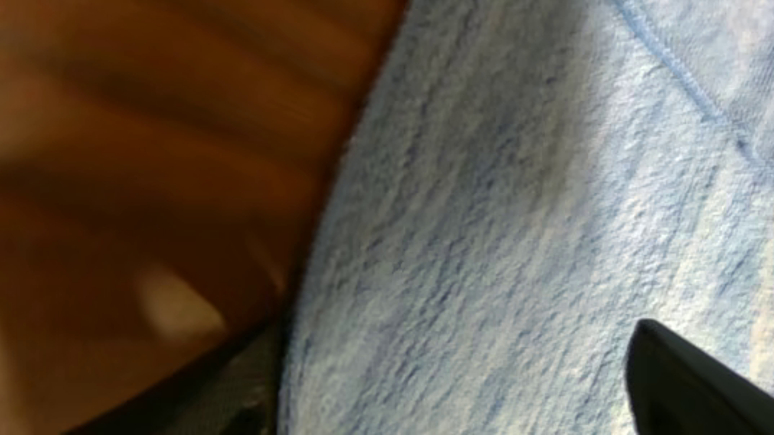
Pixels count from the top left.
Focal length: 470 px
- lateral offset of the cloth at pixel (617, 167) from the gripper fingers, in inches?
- 2.0 inches right.
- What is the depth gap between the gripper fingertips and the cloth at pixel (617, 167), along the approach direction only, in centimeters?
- 6.0 centimeters.
